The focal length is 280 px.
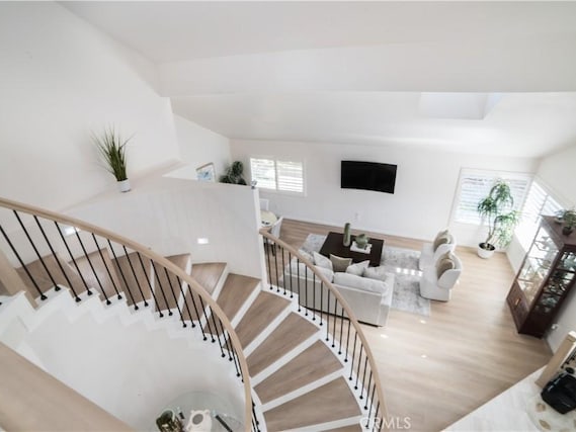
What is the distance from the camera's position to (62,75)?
9.42 feet

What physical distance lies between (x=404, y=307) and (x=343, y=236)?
6.81ft

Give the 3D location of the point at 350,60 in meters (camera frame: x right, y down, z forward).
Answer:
(0.69, -1.74, 3.08)

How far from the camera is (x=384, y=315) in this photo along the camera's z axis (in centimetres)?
465

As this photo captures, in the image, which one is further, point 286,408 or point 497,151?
point 497,151

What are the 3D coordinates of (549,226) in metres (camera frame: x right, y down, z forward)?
(3.92, 0.15, 4.22)

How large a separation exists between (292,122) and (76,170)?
4.01 metres

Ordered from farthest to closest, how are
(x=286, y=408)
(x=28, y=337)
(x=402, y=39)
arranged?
(x=286, y=408) > (x=402, y=39) > (x=28, y=337)

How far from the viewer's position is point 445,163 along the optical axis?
6.41m

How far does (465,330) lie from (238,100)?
220 inches

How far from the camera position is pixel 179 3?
2.38 meters

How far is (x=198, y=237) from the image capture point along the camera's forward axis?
13.2ft

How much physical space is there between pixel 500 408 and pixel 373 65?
4401 millimetres

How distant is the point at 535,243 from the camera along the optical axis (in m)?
4.75

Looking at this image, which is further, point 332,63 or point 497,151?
point 497,151

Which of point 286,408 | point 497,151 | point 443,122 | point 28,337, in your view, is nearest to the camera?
point 28,337

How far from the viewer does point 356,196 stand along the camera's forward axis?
24.7 ft

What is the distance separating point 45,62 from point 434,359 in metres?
6.17

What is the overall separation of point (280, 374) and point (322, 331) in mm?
747

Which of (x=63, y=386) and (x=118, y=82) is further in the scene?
(x=118, y=82)

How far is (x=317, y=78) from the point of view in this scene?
10.7 ft

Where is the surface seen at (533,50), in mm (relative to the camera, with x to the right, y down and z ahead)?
(2251, -1523, 2565)

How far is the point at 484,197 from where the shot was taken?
20.9 feet
